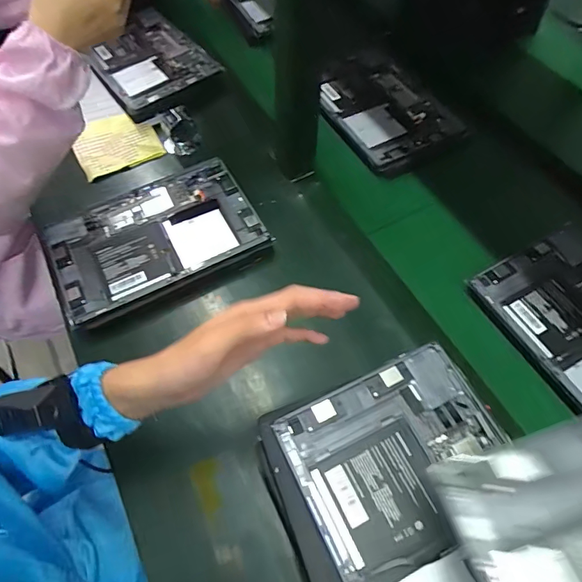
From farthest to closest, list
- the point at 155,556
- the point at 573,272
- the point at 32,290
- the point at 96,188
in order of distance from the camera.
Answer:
the point at 32,290 → the point at 96,188 → the point at 573,272 → the point at 155,556

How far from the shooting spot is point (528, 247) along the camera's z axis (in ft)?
1.826

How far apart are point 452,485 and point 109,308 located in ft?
1.395

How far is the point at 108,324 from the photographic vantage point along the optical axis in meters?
0.533

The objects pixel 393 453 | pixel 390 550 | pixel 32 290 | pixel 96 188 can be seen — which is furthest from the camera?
pixel 32 290

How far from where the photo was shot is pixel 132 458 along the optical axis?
477mm

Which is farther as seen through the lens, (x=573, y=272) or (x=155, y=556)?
(x=573, y=272)

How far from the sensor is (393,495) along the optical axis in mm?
342

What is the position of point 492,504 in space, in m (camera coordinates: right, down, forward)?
(0.116, 0.123, 0.253)

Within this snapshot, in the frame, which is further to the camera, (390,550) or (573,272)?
(573,272)

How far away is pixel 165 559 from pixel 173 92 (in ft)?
2.247

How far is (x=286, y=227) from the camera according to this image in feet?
1.880

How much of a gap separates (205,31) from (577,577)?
38.12 inches

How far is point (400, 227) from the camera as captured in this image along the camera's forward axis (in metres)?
0.614

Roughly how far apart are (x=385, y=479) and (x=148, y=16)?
0.991 meters

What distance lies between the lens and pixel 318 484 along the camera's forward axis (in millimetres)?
347

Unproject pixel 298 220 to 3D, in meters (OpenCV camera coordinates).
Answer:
(0.010, -0.093, 0.577)

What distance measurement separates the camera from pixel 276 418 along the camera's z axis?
1.218ft

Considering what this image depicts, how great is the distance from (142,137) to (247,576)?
63.7 cm

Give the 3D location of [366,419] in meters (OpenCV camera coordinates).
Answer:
(0.063, 0.109, 0.371)

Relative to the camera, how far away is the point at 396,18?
3.450 feet

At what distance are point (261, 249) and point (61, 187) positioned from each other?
1.142 ft

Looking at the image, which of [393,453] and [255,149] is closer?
[393,453]
